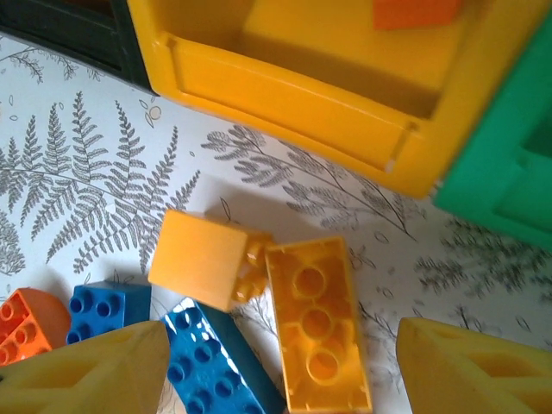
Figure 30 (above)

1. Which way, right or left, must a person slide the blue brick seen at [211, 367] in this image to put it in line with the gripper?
Right.
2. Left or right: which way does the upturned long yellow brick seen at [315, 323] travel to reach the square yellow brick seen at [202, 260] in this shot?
Left.
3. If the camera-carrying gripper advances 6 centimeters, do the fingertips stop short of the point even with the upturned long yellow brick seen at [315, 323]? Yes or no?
No.
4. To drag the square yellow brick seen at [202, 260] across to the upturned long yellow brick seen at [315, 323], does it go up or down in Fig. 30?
Down.
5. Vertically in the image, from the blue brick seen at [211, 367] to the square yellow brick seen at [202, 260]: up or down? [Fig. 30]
Up.
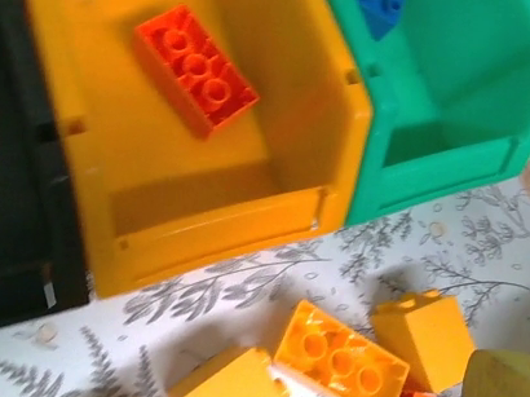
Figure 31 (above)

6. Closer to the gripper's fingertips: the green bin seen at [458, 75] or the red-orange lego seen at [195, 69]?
The red-orange lego.
